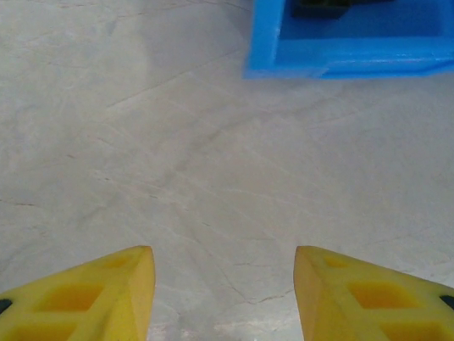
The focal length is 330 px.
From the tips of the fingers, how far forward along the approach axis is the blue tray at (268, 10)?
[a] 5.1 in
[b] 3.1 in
b
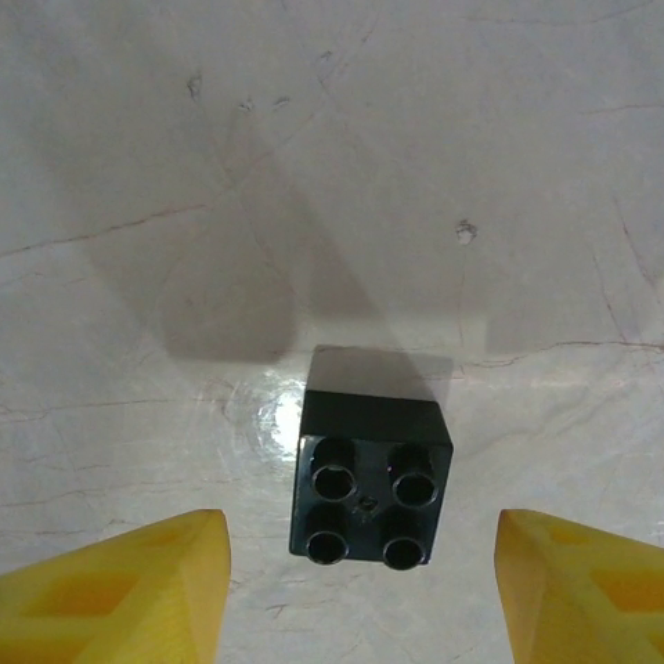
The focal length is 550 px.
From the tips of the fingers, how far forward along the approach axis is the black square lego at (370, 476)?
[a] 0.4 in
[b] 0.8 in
b
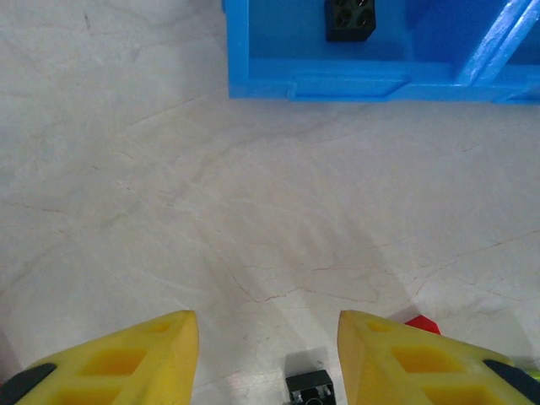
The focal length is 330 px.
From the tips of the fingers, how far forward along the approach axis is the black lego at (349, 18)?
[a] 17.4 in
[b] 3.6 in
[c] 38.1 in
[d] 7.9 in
d
